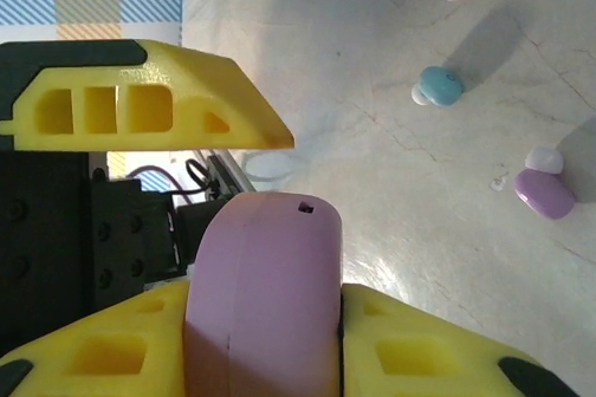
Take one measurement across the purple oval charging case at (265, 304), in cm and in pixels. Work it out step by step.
True size ≈ 2.5 cm
Edges: (186, 304), (339, 304)
Size in pixels = 339 − 186 = 153 px
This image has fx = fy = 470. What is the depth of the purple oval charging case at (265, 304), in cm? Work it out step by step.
Distance = focal length × true size / size in pixels = 470 × 2.5 / 153 = 7.7 cm
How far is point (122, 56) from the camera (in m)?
0.102
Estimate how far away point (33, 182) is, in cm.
13.8
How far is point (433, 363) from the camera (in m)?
0.070
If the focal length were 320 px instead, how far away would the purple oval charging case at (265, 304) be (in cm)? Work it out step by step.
Distance = focal length × true size / size in pixels = 320 × 2.5 / 153 = 5.2 cm
